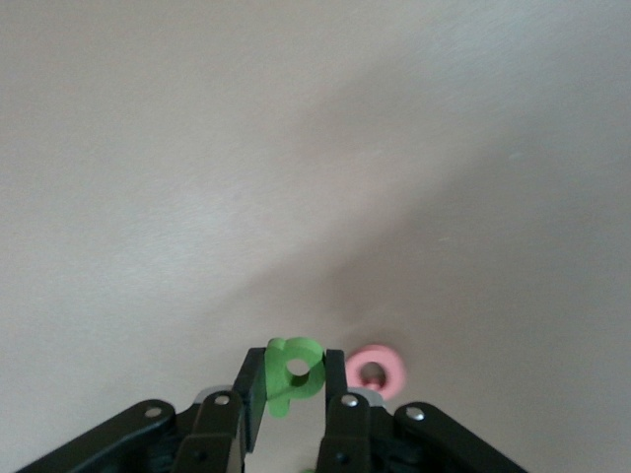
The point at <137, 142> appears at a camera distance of 0.202 m.
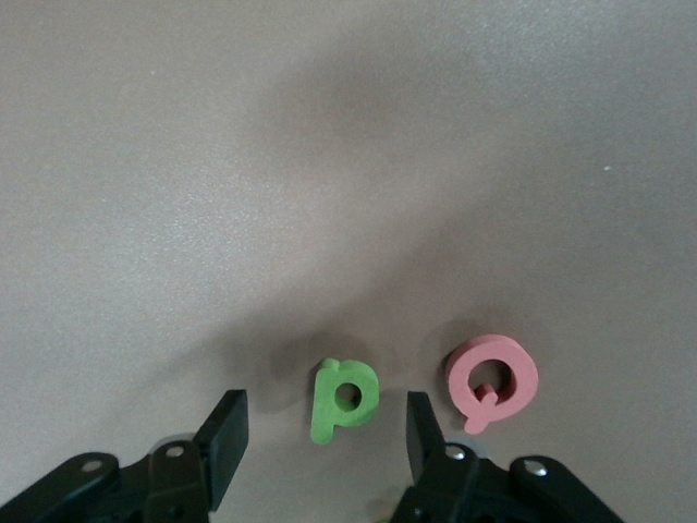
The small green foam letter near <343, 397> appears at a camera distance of 0.165 m.
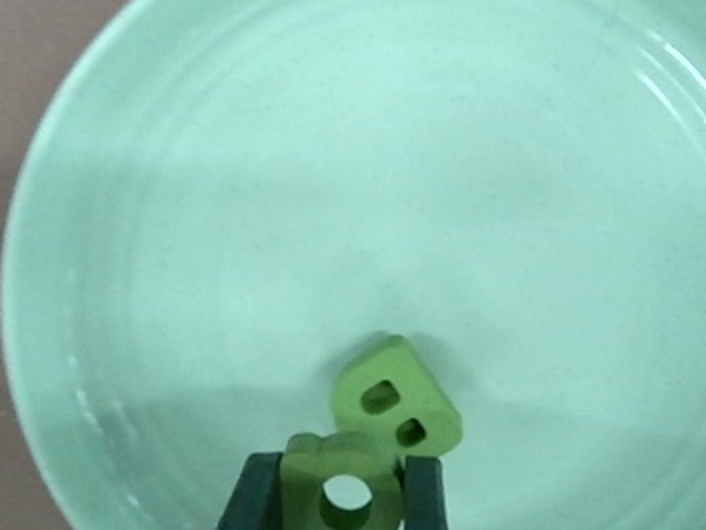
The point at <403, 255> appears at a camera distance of 0.197 m.
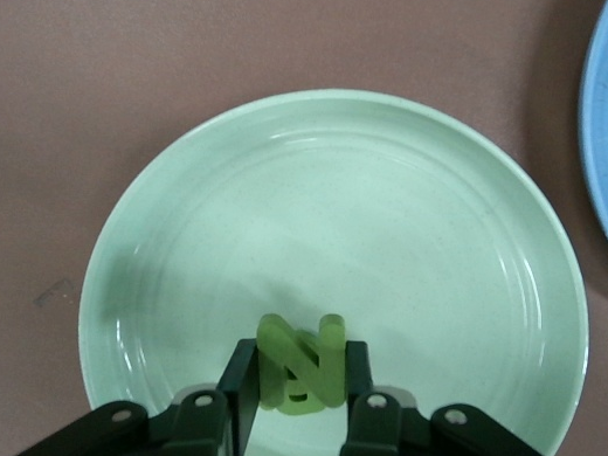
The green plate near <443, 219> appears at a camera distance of 0.187 m.
